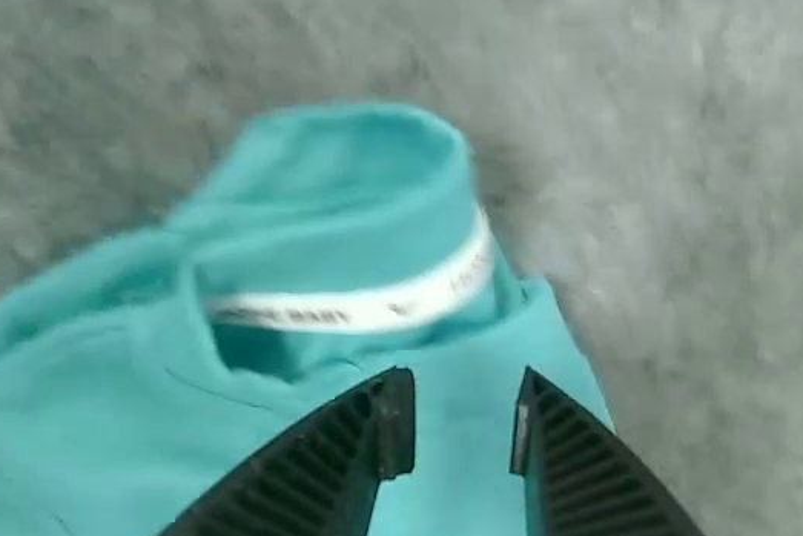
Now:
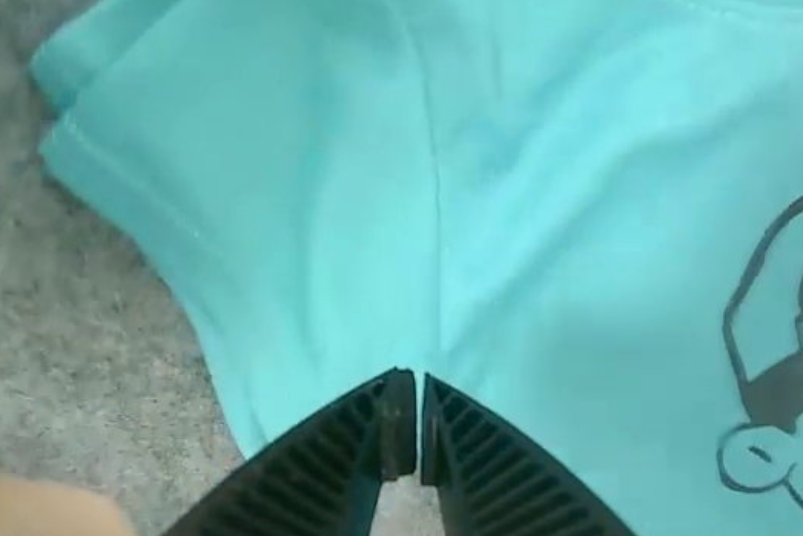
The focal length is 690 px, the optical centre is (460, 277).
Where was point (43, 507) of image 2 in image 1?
out of view
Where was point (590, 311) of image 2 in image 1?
out of view
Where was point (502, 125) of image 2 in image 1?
hidden
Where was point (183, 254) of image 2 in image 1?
out of view
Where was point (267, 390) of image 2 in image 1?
out of view
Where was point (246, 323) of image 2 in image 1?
out of view
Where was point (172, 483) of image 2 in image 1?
out of view
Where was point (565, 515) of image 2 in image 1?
on the gripper
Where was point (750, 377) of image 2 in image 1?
out of view
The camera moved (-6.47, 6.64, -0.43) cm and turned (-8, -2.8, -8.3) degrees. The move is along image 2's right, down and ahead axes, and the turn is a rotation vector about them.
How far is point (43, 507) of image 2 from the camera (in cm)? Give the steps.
In image 1: out of view, so can't triangulate
Estimated depth ≈ 22.3 cm
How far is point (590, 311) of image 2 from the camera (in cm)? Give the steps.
In image 1: out of view, so can't triangulate
Estimated depth ≈ 19.2 cm
